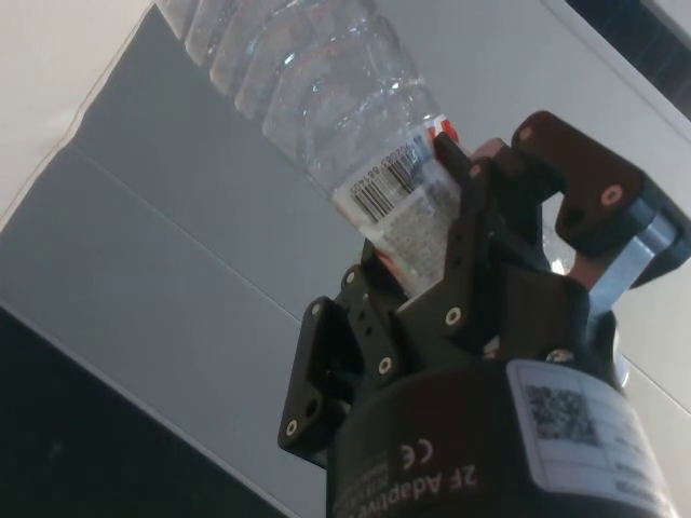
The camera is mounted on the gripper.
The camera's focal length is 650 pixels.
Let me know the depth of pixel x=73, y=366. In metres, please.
Depth: 1.447m.
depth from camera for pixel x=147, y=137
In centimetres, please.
130.4cm or so.
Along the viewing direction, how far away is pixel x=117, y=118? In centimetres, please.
Pixel x=117, y=118 sits about 129.5cm away.
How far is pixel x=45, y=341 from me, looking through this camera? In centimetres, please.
I'd say 145.3cm.
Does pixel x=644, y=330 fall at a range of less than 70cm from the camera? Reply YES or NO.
NO.
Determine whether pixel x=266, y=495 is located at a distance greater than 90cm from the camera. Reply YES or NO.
YES.
